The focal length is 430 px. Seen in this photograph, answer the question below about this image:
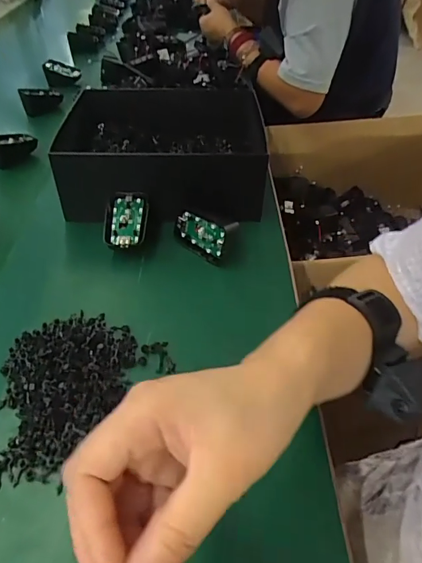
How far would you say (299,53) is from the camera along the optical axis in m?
0.750

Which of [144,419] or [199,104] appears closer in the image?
[144,419]

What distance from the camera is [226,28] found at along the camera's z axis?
0.839 metres

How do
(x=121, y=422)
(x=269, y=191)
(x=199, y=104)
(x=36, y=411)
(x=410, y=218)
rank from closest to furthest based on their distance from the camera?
1. (x=121, y=422)
2. (x=36, y=411)
3. (x=269, y=191)
4. (x=199, y=104)
5. (x=410, y=218)

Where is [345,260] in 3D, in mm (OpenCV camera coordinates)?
(179, -29, 576)

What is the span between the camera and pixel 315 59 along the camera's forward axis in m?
0.752

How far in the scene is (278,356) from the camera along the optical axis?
0.225m

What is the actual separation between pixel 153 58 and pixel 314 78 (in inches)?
11.29

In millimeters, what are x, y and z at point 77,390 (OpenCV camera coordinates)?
(-101, 82, 324)

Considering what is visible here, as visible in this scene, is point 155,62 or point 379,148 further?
point 379,148

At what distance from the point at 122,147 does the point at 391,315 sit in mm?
404

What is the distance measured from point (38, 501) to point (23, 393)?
0.080 meters

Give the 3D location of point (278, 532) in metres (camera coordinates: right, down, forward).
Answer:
(0.044, 0.164, 0.285)

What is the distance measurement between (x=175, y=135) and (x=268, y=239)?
8.43 inches

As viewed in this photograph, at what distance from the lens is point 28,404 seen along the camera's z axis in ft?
1.057

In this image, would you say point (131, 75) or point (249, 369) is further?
point (131, 75)

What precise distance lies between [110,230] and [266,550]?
314mm

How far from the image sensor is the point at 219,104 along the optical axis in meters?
0.556

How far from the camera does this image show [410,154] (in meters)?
0.892

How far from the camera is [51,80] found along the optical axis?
76.5 cm

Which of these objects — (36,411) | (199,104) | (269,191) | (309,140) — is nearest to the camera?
(36,411)

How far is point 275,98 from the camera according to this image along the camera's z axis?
83.7 cm

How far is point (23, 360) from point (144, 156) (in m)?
0.226
